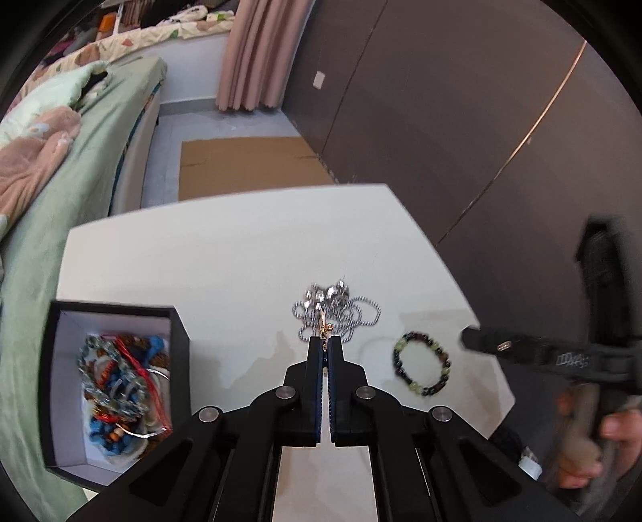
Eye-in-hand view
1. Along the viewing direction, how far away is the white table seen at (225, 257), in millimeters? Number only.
215
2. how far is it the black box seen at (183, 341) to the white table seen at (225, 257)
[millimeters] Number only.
96
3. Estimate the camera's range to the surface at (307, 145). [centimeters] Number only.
121.0
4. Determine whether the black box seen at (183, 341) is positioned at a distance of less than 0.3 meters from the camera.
yep
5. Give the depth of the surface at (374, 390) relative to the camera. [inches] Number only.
3.2
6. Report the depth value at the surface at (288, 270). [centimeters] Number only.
22.9
